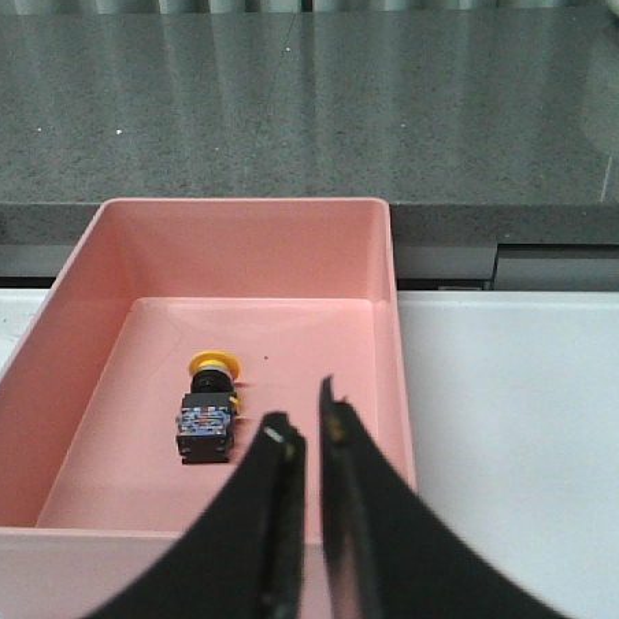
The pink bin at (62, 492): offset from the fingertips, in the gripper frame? Left 15.9 centimeters, down 22.0 centimeters, forward 26.9 centimeters.
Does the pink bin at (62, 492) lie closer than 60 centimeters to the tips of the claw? Yes.
